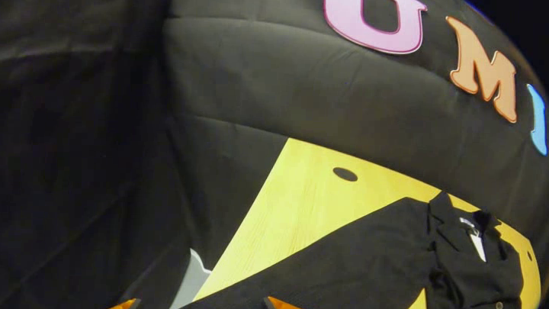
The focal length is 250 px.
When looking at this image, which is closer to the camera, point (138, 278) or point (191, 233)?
point (138, 278)

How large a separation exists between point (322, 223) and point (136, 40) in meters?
0.534

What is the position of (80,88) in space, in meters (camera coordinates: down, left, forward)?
(-0.147, 0.300, 0.294)

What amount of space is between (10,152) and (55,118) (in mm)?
96

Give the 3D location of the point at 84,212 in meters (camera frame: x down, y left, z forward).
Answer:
(0.111, 0.354, 0.337)

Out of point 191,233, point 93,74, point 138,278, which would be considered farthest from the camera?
point 191,233

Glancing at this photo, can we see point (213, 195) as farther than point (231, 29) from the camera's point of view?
Yes

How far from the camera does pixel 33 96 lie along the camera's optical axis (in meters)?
0.200

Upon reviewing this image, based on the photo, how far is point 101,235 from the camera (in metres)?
0.390

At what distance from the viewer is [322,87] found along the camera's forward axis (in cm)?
61.1

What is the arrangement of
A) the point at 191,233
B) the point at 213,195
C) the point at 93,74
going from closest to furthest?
the point at 93,74, the point at 213,195, the point at 191,233

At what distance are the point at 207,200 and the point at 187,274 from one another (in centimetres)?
46.6

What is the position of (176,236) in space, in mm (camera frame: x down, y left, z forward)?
(343, 360, 796)

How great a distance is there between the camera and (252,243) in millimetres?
222

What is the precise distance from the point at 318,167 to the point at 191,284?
2.931ft

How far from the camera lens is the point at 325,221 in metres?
0.289

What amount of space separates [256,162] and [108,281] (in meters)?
0.560

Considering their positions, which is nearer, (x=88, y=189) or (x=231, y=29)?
(x=88, y=189)

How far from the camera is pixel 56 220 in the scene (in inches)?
10.40

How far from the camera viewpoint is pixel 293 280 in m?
0.184

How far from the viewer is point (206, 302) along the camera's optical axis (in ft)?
0.460

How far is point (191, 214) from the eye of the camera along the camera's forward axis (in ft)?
2.853

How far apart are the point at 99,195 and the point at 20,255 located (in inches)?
8.82
